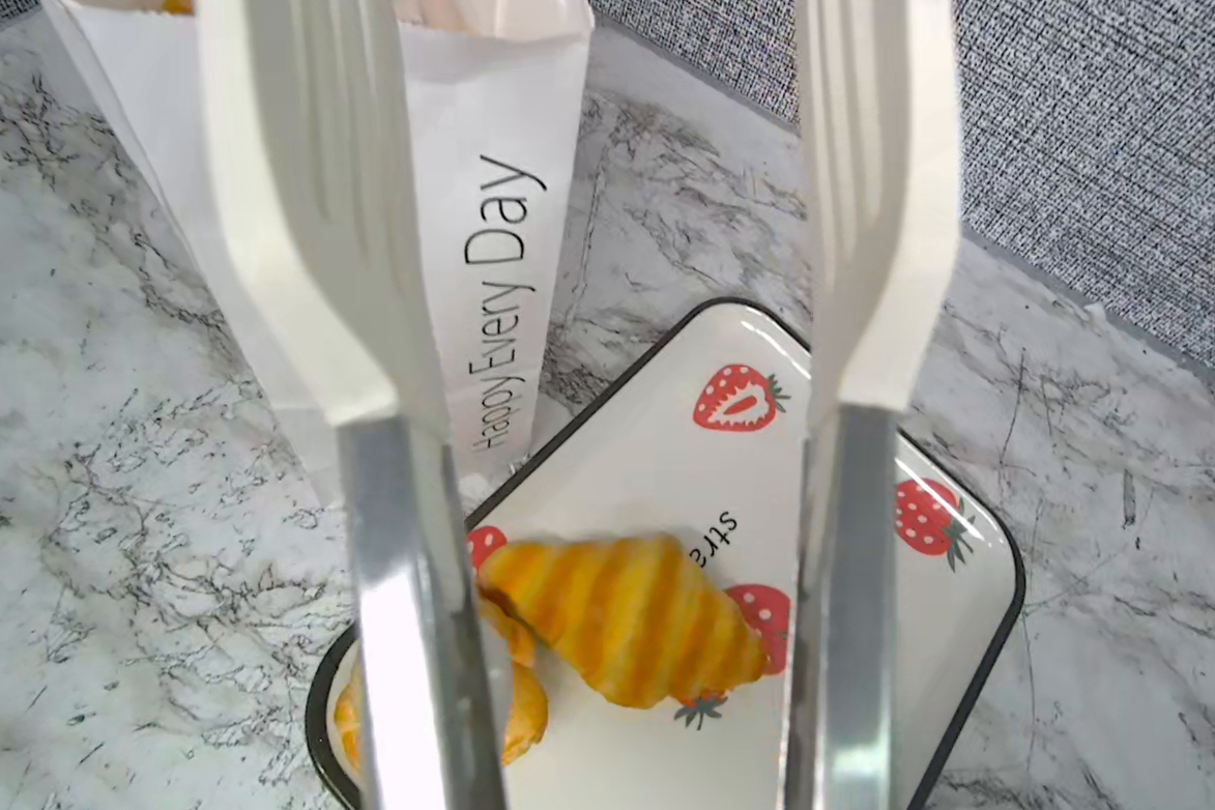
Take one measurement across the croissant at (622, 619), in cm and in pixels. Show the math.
Physical size ≈ 7.7 cm
Endpoints: (577, 672), (683, 549)
Size in the image = √((683 - 577)² + (672 - 549)²) = 162 px
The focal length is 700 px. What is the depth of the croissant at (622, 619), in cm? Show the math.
Depth = focal length × physical size / size in the image = 700 × 7.7 / 162 = 33.3 cm
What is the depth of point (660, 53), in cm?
61.8
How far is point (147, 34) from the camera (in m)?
0.15
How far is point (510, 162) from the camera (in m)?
0.20
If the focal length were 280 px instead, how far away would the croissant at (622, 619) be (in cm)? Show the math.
Depth = focal length × physical size / size in the image = 280 × 7.7 / 162 = 13.3 cm
